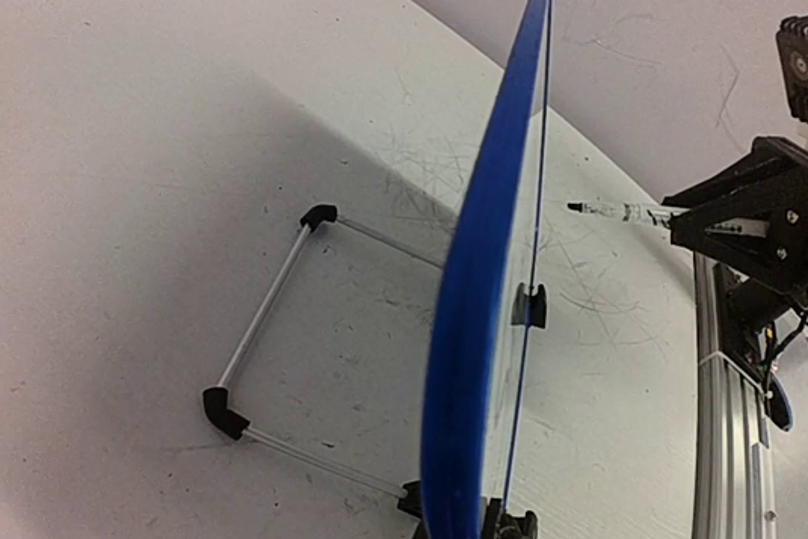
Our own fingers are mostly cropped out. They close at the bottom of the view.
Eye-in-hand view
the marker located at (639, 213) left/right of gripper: Right
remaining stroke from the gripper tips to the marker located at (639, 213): 16 cm
